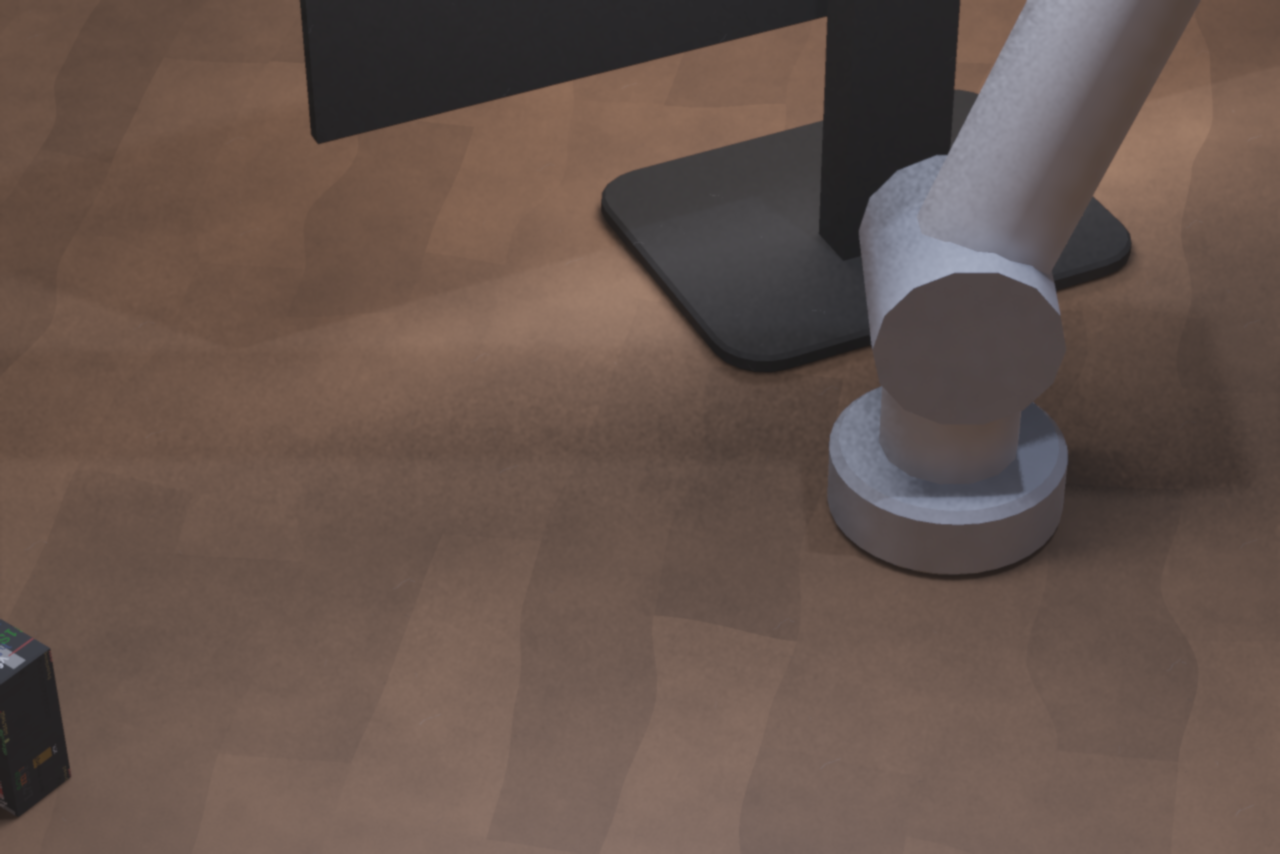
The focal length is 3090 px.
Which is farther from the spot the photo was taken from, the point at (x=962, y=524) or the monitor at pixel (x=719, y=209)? the monitor at pixel (x=719, y=209)
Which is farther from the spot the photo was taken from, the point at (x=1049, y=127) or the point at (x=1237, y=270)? the point at (x=1237, y=270)
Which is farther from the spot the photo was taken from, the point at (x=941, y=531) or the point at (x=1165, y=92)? the point at (x=1165, y=92)
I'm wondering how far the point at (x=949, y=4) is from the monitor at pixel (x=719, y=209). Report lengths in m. 0.16 m
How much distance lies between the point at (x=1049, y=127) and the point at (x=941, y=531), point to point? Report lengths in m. 0.19 m
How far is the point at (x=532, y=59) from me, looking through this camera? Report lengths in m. 1.35 m
